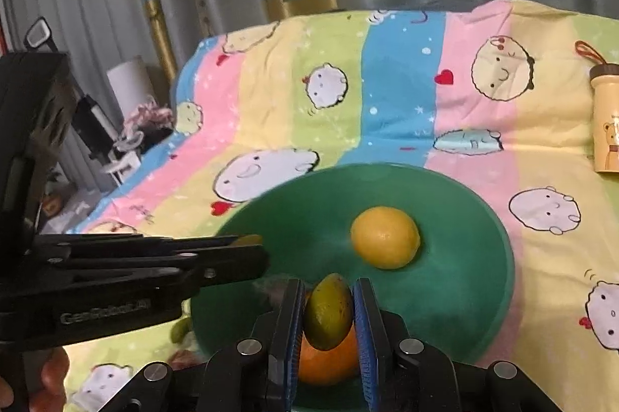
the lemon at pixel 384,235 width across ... 5.7cm
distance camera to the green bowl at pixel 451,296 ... 22.1cm
